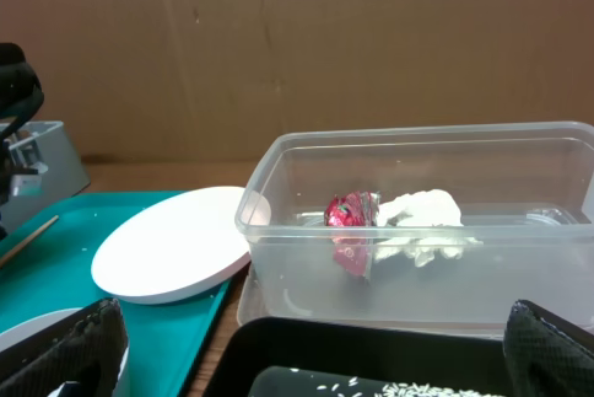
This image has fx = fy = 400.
[request] Left/right offset of the red wrapper with respect to the end effector?
[reply] Something like 4 cm to the right.
[request] how far is the teal tray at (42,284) off the gripper centerline, left or right?
[reply] 28 cm to the left or so.
[request] Question for the scene: gripper goes 14 cm ahead in its facing direction — is the teal tray still beyond it?
[reply] Yep
[request] Ignoring left-right and up-down, how far ahead of the fingers along the gripper's pointing direction is the red wrapper?
[reply] Around 28 cm to go.
